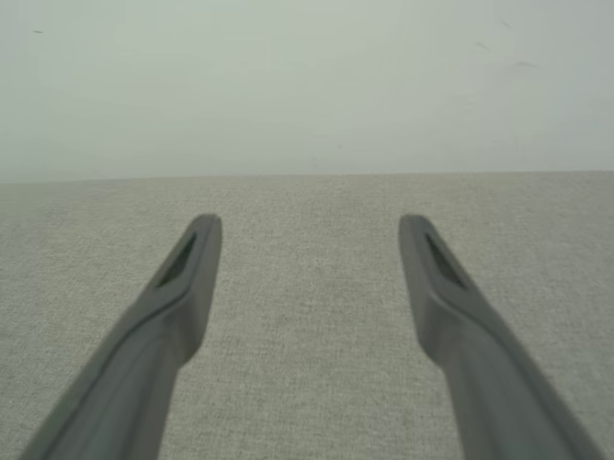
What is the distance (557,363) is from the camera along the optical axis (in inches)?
9.69

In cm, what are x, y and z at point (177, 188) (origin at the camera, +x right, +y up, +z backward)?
(-14.2, 4.6, -48.5)

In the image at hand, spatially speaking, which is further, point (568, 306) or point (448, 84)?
point (448, 84)

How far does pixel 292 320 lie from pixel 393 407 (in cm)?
8.3

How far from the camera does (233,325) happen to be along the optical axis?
0.288 m

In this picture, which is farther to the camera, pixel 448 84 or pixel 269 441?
pixel 448 84

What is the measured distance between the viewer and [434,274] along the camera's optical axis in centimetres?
8.8

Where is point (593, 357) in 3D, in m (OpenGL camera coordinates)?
(0.157, -0.070, -0.248)

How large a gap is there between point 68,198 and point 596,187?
53.8cm

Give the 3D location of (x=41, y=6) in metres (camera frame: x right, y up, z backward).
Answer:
(-0.370, 0.311, -0.592)

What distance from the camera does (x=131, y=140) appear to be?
0.685 m

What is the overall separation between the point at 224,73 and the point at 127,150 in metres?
0.212

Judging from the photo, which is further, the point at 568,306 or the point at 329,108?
the point at 329,108

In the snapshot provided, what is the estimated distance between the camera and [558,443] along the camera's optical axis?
60 millimetres

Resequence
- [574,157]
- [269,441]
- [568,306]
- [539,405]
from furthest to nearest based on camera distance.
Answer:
1. [574,157]
2. [568,306]
3. [269,441]
4. [539,405]

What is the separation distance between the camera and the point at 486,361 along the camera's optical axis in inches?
2.83

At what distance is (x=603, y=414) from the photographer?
0.221 metres

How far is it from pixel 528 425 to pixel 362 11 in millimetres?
562

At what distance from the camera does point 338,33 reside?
555 millimetres

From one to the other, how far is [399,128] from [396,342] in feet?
1.349

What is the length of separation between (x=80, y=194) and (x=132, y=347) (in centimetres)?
48.9

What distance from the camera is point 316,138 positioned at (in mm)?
638

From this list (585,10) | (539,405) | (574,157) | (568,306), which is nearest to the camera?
(539,405)
